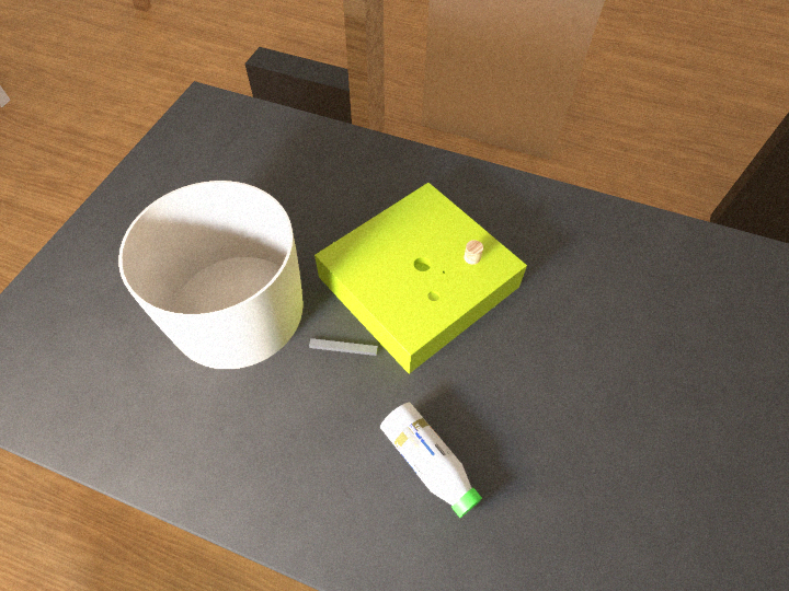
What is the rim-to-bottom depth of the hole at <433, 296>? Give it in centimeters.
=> 0.4 cm
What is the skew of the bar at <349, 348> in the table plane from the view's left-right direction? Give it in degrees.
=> 7°
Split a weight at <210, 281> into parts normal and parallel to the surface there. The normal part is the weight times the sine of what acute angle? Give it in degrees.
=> 90°
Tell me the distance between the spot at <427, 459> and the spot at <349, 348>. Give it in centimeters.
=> 17.4 cm
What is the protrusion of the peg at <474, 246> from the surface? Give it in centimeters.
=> 2.2 cm
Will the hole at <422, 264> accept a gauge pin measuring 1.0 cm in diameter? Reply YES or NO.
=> YES
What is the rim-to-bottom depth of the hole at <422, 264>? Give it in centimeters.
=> 1.3 cm
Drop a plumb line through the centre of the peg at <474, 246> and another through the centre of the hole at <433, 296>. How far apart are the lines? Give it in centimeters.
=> 7.7 cm
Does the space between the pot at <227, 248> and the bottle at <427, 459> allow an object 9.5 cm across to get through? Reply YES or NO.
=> YES
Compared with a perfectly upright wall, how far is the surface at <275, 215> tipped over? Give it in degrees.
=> 2°
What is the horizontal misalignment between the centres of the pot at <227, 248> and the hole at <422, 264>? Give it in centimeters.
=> 24.1 cm
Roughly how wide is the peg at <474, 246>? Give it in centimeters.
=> 2.1 cm
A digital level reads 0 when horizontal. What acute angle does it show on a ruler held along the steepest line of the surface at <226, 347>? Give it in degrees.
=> 87°
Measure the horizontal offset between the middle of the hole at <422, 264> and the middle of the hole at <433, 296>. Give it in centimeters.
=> 4.9 cm
